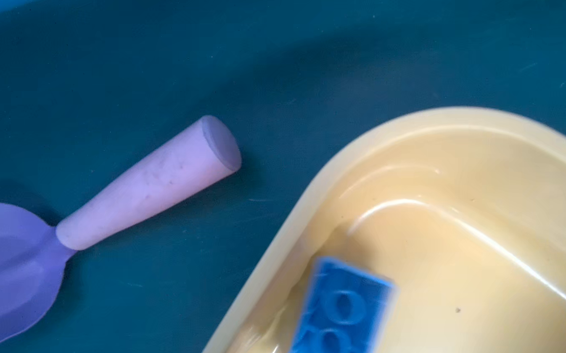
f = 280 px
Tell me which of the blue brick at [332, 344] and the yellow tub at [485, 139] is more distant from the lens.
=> The blue brick.
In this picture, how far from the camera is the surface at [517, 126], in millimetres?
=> 75 millimetres.
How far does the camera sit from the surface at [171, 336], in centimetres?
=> 15.3 centimetres.
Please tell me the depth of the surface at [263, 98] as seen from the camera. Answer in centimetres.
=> 16.1 centimetres.
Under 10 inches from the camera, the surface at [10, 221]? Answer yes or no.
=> Yes.
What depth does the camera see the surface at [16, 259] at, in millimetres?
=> 174 millimetres.
